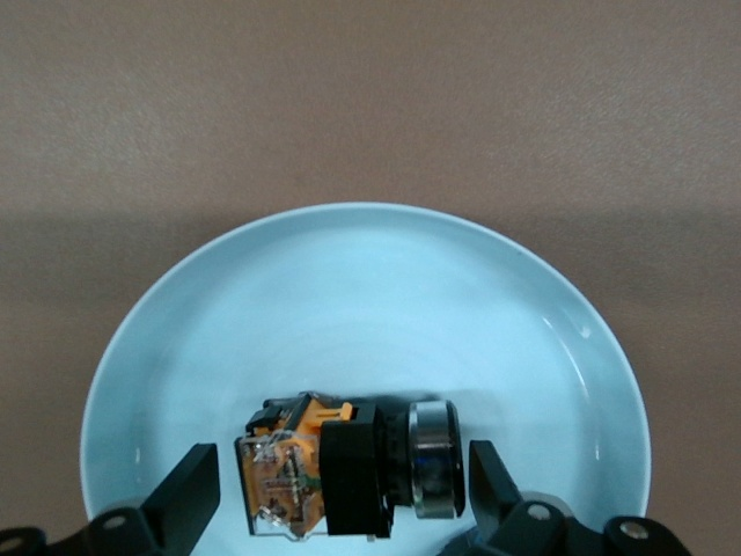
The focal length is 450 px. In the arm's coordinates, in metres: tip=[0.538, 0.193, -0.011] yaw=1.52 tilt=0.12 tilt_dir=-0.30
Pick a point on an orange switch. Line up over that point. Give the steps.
Orange switch: pixel (347, 465)
Spot straight below the gripper: (345, 452)
Gap right in the image ≈ 0.004 m
Gap up in the image ≈ 0.015 m (as if seen from straight overhead; perspective puts the point's pixel below the landing spot)
Image right, in the arm's axes = (cos(yaw), sin(yaw)) = (cos(1.52), sin(1.52)) = (0.051, 0.999)
Image up, in the arm's axes = (-sin(yaw), cos(yaw)) = (-0.999, 0.051)
Move = gap right × image right + gap up × image up = 0.004 × (0.051, 0.999) + 0.015 × (-0.999, 0.051) = (-0.015, 0.005) m
New position = tip + move = (0.538, 0.193) + (-0.015, 0.005) = (0.523, 0.198) m
Distance to move = √((-0.015)² + 0.005²) = 0.016 m
Lined up before the move (within 0.02 m)? 0.016 < 0.02, so yes
